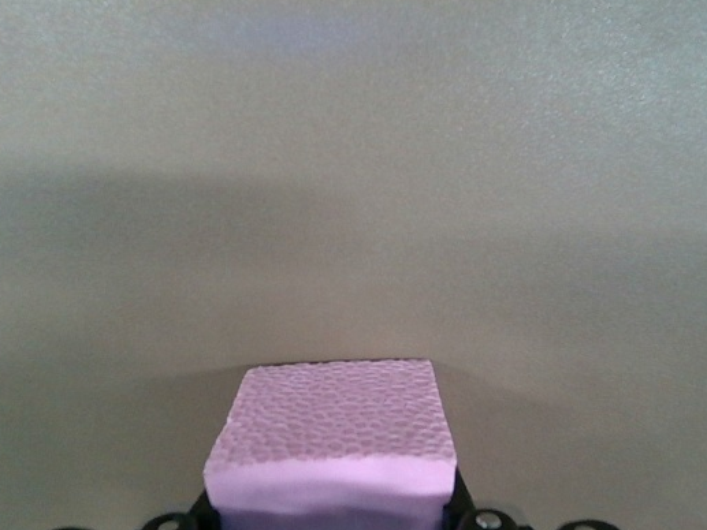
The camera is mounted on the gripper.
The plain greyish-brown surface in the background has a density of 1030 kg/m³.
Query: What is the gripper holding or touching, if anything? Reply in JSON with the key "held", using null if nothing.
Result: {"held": "pink block"}
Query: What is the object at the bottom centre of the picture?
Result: A pink block with a bumpy top
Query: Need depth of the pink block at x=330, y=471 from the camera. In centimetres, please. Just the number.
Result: 11.7
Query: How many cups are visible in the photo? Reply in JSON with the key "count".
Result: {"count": 0}
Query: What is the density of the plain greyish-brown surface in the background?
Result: 1030 kg/m³
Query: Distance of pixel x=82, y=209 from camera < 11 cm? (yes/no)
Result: no
